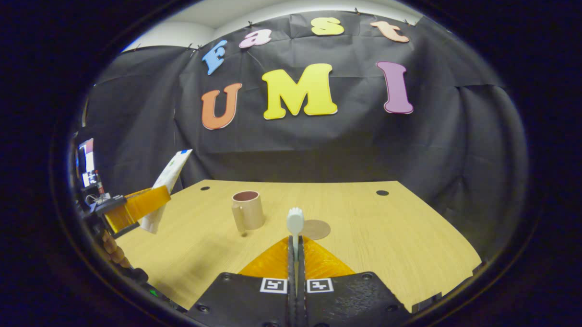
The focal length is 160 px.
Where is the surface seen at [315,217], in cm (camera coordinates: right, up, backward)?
(7.4, -18.4, -42.7)

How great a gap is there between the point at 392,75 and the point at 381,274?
0.841 meters

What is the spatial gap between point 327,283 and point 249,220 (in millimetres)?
352

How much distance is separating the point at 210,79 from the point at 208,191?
2.898 ft

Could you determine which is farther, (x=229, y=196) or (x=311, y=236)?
(x=229, y=196)

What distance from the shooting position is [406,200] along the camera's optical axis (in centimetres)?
44.7

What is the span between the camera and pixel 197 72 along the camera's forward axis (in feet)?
2.701

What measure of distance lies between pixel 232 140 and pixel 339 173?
0.628m

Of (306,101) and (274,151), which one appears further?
(274,151)

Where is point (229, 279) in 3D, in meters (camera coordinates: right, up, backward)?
(-0.037, -0.075, -0.058)

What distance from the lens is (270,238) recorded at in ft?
1.113

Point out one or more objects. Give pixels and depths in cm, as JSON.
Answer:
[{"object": "beige cup", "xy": [248, 210], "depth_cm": 36.6}, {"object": "toothbrush", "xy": [294, 221], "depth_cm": 12.6}, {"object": "round coaster", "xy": [316, 229], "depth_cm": 36.5}]

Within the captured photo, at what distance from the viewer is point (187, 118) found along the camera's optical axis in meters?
0.855

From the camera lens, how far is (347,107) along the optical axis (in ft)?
2.052

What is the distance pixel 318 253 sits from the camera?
103mm

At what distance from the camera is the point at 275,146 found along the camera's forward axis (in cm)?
77.3

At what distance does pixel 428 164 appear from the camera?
54.8 centimetres

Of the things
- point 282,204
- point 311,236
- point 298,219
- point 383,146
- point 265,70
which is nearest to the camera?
point 298,219
